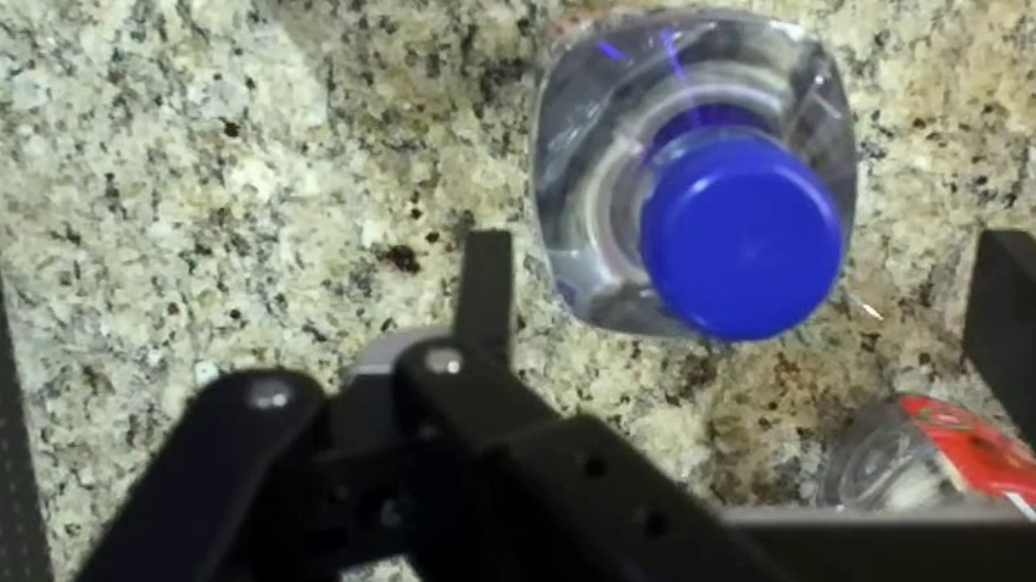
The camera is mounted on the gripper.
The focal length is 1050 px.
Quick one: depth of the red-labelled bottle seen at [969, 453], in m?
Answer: 0.300 m
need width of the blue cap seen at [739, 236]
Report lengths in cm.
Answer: 2.8 cm
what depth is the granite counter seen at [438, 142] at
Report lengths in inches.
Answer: 13.2 in
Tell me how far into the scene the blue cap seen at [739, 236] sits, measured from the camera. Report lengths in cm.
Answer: 15.3 cm
